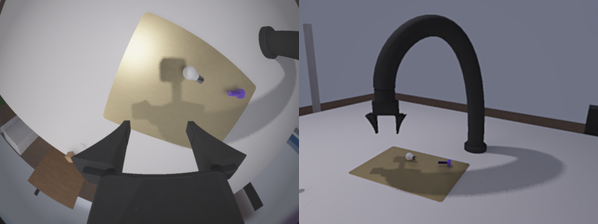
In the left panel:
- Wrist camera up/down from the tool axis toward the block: down
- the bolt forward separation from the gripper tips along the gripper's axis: 101 millimetres
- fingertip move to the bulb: right 62 millimetres; up 39 millimetres; forward 90 millimetres
